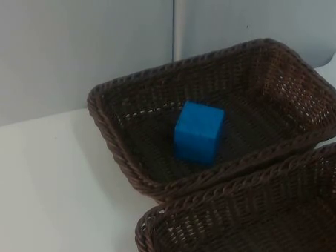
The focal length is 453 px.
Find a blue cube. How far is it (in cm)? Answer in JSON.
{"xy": [200, 132], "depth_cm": 52.4}
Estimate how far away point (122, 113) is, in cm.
58.9
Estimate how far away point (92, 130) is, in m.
0.62
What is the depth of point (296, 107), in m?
0.62
